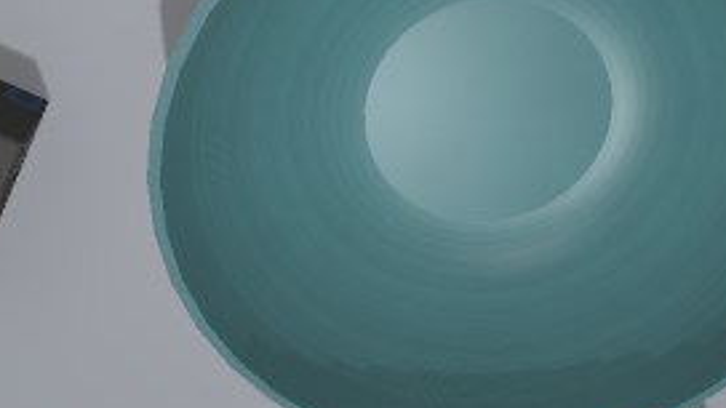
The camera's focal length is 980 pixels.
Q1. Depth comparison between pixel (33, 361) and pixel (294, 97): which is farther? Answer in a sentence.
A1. Comparing pixel (294, 97) and pixel (33, 361), the more distant object is pixel (33, 361).

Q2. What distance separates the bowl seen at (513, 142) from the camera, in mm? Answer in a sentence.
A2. In camera coordinates, the bowl seen at (513, 142) has a depth of 279 millimetres.

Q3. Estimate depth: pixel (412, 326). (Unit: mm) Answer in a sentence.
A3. The estimated depth of pixel (412, 326) from the camera is 294 millimetres.

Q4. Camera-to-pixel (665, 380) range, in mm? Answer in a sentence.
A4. The camera sees pixel (665, 380) at a depth of 276 millimetres.

